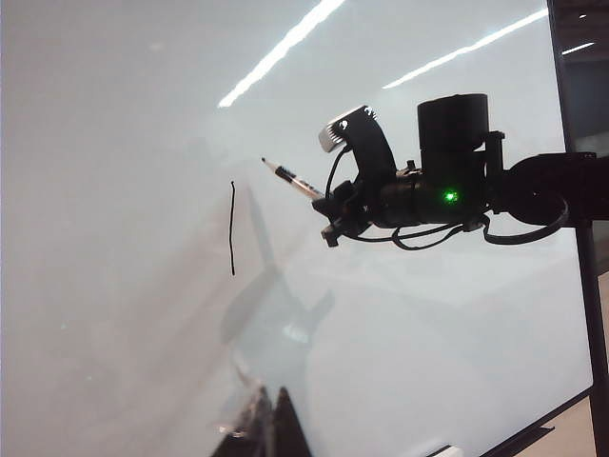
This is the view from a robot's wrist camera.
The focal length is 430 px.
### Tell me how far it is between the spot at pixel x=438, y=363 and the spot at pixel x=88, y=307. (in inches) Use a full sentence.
The direct distance between the spot at pixel x=438, y=363 and the spot at pixel x=88, y=307 works out to 22.0 in.

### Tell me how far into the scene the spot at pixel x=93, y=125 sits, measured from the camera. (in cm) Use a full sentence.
In camera coordinates, the spot at pixel x=93, y=125 has a depth of 51.3 cm.

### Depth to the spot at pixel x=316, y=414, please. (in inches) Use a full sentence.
The spot at pixel x=316, y=414 appears at a camera distance of 25.6 in.

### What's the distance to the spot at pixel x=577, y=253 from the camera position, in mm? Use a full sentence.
The spot at pixel x=577, y=253 has a depth from the camera of 928 mm.

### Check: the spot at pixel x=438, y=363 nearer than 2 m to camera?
yes

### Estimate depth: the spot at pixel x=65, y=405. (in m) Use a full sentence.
Relative to the camera, the spot at pixel x=65, y=405 sits at a depth of 0.503 m.

